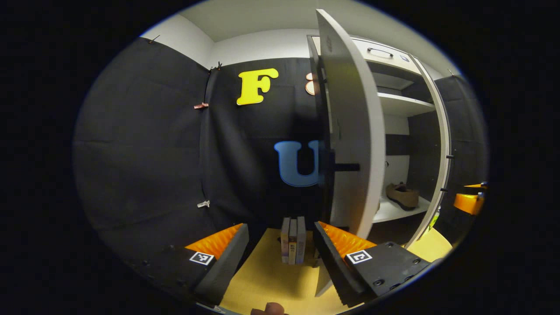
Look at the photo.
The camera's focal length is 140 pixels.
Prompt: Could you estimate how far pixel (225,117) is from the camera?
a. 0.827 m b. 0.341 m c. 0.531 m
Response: a

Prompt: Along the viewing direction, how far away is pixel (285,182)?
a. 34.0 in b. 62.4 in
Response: a

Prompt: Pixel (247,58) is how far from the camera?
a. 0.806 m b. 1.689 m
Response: a

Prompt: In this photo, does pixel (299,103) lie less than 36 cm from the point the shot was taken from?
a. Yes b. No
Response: b

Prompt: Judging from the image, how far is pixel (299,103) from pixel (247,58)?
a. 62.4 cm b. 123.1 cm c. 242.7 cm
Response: a

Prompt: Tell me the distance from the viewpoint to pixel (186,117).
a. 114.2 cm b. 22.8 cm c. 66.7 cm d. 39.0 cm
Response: c

